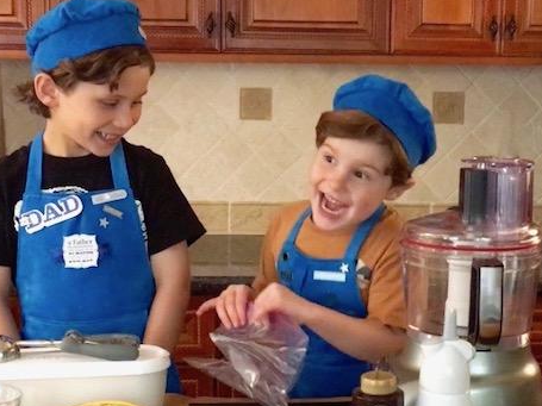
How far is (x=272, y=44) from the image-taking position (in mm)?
2310

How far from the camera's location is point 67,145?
1490 mm

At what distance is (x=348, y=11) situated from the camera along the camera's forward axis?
231 cm

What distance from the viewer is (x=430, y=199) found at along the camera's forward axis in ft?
8.83

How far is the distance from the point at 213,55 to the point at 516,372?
144 centimetres

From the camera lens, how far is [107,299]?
1.49 meters

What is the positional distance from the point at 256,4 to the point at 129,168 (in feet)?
3.01

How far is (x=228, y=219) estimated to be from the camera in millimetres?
2649

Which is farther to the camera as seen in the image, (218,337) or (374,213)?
(374,213)

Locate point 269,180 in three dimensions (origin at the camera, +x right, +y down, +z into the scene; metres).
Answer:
(0.00, -0.07, 2.65)

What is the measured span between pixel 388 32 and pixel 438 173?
542 mm

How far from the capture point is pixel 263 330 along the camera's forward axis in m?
1.26

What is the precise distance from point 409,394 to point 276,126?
1652mm

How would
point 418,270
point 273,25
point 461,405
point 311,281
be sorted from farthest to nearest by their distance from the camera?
point 273,25 > point 311,281 > point 418,270 > point 461,405

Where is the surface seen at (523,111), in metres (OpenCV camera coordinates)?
(0.77, -0.28, 2.69)

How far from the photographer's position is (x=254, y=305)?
1250 mm

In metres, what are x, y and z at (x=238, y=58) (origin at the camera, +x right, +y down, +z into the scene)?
(-0.09, -0.39, 2.34)

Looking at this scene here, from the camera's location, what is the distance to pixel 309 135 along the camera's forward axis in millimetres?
2636

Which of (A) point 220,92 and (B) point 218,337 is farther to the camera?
(A) point 220,92

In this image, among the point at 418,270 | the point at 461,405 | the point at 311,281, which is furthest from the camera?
the point at 311,281

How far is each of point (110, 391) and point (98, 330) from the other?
429 millimetres

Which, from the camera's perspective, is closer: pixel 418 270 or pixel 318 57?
pixel 418 270

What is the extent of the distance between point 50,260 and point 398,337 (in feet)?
1.96
